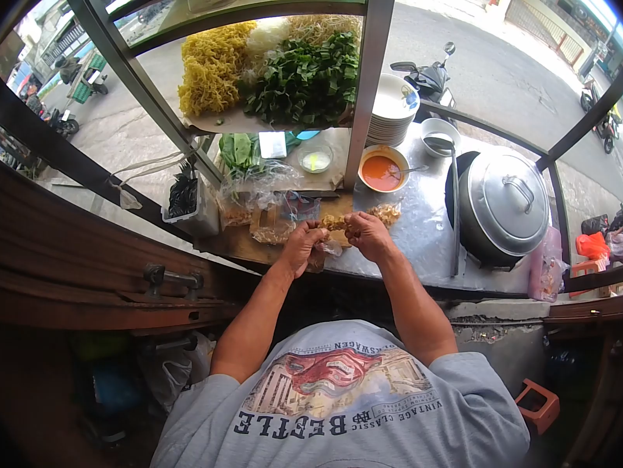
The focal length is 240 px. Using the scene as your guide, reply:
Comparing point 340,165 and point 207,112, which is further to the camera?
point 340,165

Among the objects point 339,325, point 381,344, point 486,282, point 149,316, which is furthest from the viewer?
point 486,282

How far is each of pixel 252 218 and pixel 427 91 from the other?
1.232 m

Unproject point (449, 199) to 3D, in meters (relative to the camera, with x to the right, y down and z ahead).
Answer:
(0.408, -0.099, 0.621)

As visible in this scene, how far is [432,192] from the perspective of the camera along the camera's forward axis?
65.9cm

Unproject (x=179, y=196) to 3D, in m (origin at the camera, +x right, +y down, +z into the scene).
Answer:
(-0.316, -0.087, 0.506)

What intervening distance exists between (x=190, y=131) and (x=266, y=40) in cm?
24.6

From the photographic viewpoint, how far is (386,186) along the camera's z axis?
640mm

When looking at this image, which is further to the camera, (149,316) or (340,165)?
(340,165)

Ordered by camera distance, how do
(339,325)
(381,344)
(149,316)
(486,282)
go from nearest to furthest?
(149,316)
(381,344)
(339,325)
(486,282)

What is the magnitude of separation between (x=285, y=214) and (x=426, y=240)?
40.2cm

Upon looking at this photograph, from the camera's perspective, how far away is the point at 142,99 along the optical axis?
28.7cm

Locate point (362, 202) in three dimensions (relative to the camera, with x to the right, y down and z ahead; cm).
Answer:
(14.9, -9.0, 68.3)

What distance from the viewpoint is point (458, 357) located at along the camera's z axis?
0.951 feet

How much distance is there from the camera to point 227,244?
0.651 metres

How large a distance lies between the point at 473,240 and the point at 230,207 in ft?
2.336

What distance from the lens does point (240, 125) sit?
1.355 ft

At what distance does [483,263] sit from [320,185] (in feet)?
1.783

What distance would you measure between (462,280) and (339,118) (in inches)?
21.74

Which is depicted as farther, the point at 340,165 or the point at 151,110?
the point at 340,165

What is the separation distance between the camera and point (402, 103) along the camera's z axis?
56.4 centimetres

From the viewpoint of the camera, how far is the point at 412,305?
0.401 metres

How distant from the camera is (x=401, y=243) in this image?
629 mm
